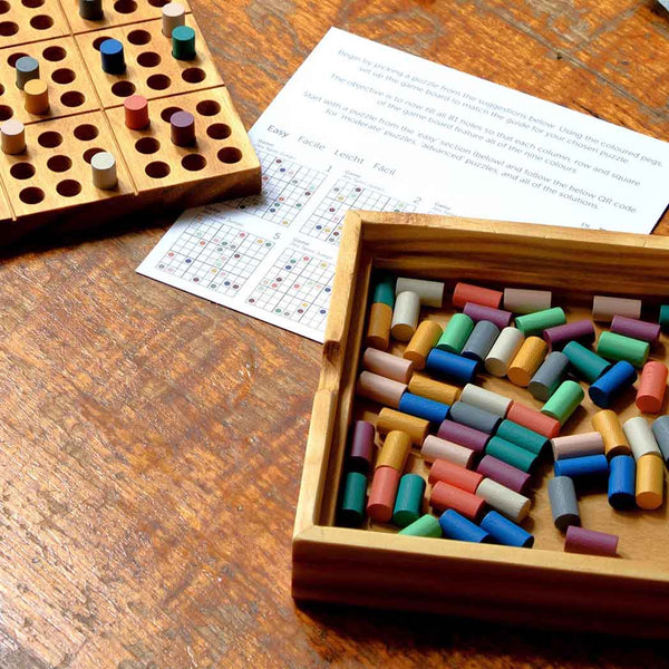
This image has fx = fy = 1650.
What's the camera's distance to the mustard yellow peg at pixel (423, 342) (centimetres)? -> The camera is 69.3 centimetres from the mustard yellow peg at pixel (423, 342).
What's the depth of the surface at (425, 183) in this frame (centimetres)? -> Depth: 78.6 centimetres.
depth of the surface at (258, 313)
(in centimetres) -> Roughly 72.8 centimetres from the viewpoint.
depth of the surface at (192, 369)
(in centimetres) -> Estimated at 70.7 centimetres.
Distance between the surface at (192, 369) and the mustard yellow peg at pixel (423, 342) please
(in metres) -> Straight line: 0.100 metres.
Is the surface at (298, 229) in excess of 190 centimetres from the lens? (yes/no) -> no
